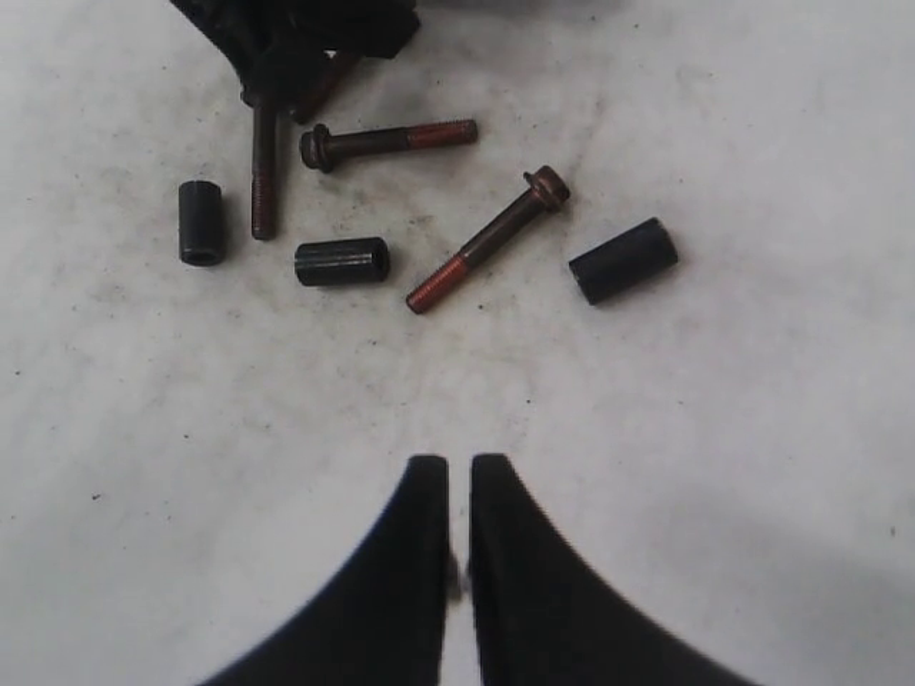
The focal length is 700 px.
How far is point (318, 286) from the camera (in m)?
0.29
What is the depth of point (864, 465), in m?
0.22
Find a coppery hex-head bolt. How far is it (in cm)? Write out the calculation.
Position in the image: (548, 193)
Edge pixels: (419, 314), (558, 175)
Size in the image = √((558 - 419)² + (314 - 175)²) = 197 px
Physical size ≈ 7.4 cm
Distance = focal length · physical size / size in the image = 700 · 7.4 / 197 = 26.3 cm
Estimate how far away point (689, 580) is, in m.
0.22
